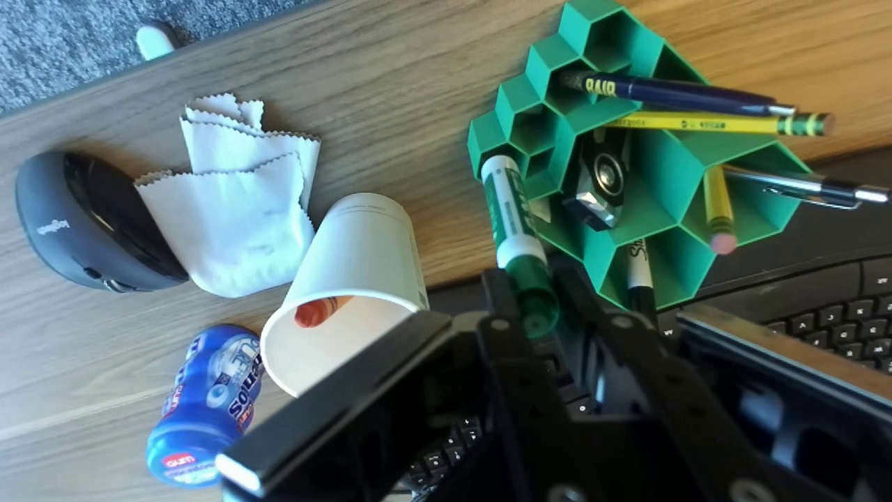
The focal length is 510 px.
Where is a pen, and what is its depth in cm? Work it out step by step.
Position in the image: (511, 210)
Edge pixels: (496, 252), (539, 240)
Size in pixels = sqrt((539 - 496)^2 + (252 - 240)^2) = 45 px
True size ≈ 1.6 cm
Distance from the camera = focal length * true size / size in pixels = 510 * 1.6 / 45 = 18.1 cm
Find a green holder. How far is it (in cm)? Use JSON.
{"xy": [660, 173], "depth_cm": 24.1}
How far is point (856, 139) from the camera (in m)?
0.302
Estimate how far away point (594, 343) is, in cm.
13.3
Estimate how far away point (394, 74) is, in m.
0.270
